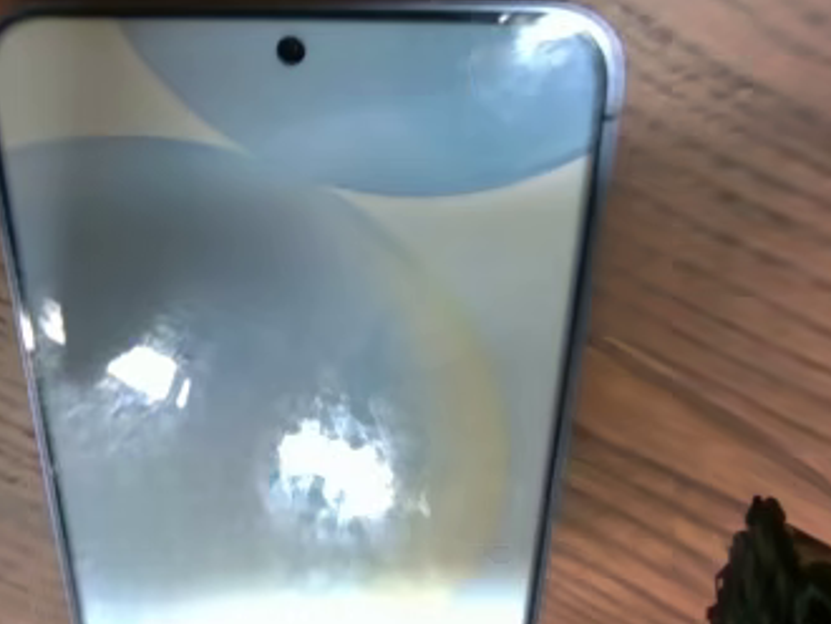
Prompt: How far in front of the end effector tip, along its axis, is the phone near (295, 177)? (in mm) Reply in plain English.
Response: That'd be 29 mm.

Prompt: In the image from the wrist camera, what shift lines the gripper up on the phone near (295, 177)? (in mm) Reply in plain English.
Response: Translate 6 mm to the left and 36 mm up.

